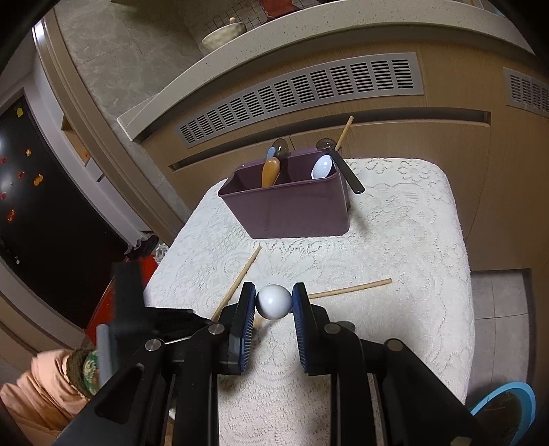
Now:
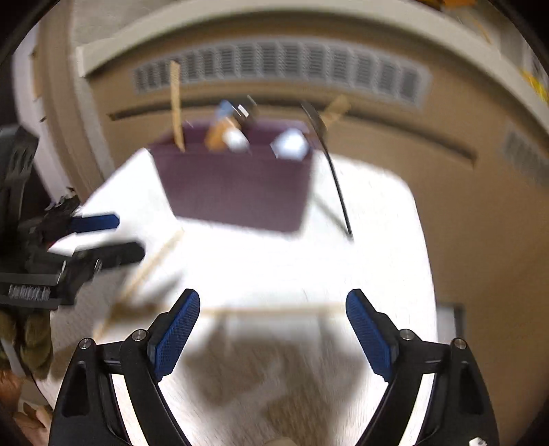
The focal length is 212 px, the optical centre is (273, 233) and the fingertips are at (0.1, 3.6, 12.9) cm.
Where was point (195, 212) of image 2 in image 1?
[266, 233]
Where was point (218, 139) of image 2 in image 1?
[267, 174]
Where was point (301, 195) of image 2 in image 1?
[340, 203]
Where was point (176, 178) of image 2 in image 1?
[245, 211]
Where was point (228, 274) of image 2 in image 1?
[299, 272]
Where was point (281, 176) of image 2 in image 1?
[320, 192]
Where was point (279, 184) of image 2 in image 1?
[319, 199]
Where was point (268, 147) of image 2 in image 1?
[305, 172]
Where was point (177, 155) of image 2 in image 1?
[240, 193]
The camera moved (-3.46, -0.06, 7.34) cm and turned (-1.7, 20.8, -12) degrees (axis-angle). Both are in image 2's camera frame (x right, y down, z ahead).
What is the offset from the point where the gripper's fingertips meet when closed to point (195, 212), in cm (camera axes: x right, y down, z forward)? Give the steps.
Match in image 1: (266, 233)
Lens distortion: small
Without the rotation = (266, 233) rotated by (1.7, -20.8, 12) degrees = (186, 216)
Shift in x = 186 − 195 = -9 px, too small to triangulate
Depth ≈ 23.9 cm
Right of the camera ≈ -9.3 cm
Down from the camera ≈ -2.4 cm
Offset = (right, down, depth) − fingertips = (-9.3, -2.4, 23.9) − (0.1, 3.6, 12.9) = (-9.4, -6.0, 11.0) cm
Is that point where the fingertips would close? no
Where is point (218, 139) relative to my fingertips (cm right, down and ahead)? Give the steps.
Match in image 1: (267, 174)
Lens distortion: too large to triangulate
Depth ≈ 21.6 cm
Right of the camera ≈ -6.2 cm
Down from the camera ≈ -10.5 cm
Offset = (right, down, depth) − fingertips = (-6.2, -10.5, 21.6) − (0.1, 3.6, 12.9) = (-6.3, -14.1, 8.7) cm
Is that point where the fingertips would close? no
